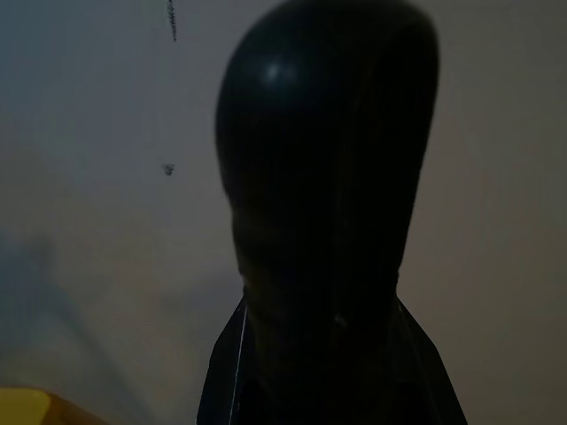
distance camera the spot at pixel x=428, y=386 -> 0.071 m.
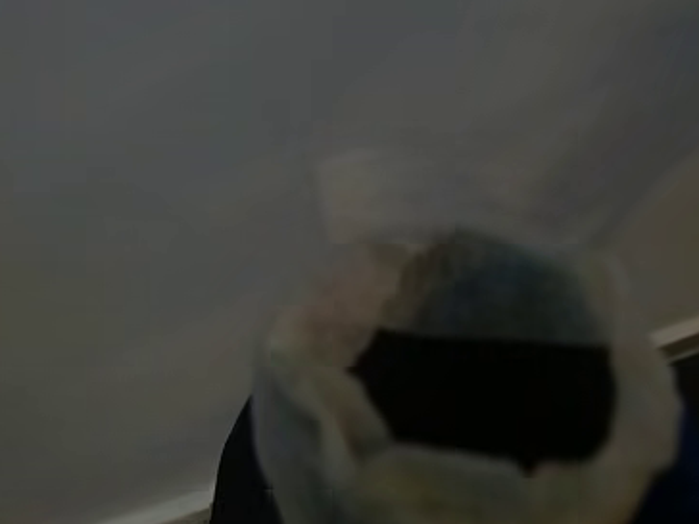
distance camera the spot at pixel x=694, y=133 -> 0.386 m.
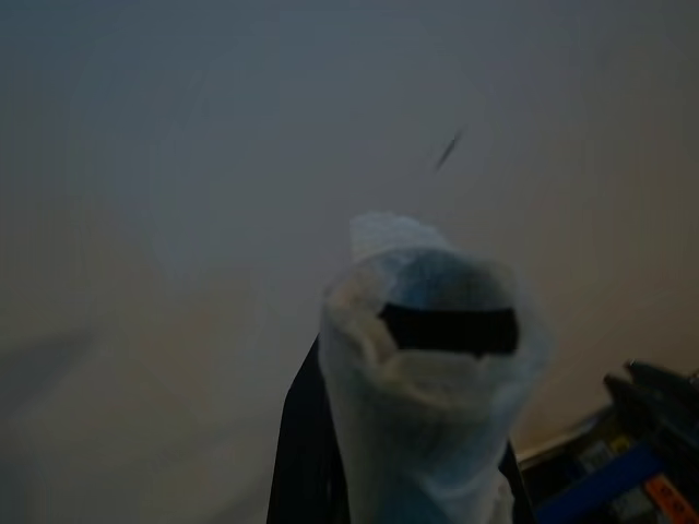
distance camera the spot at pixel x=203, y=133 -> 0.177 m.
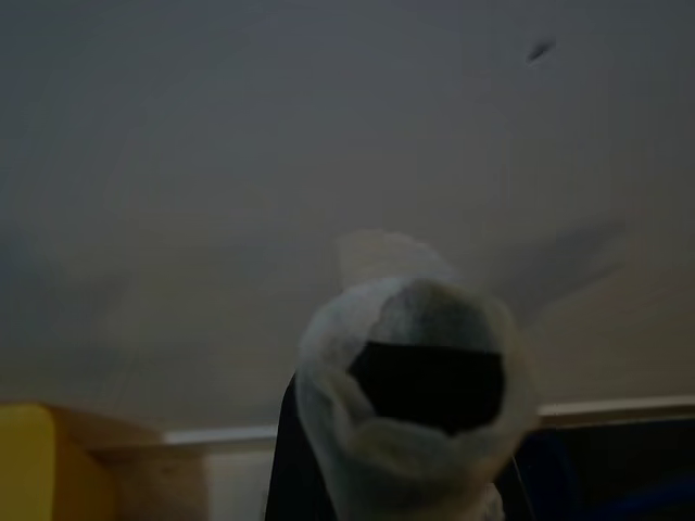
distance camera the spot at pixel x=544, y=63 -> 0.215 m.
